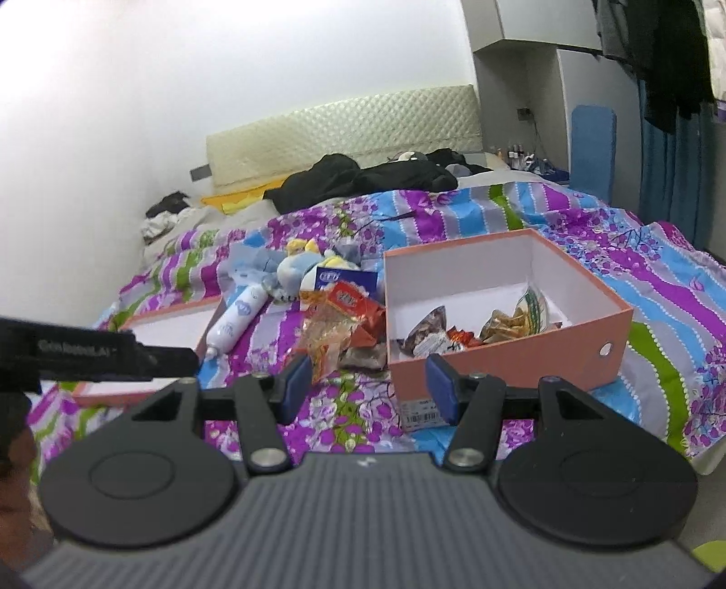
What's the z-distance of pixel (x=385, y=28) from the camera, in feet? 5.7 ft
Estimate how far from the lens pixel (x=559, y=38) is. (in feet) 4.4 ft
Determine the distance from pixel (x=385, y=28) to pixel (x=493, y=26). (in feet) 2.4 ft
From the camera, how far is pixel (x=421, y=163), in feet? 4.0 ft
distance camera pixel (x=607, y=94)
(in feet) 4.9 ft
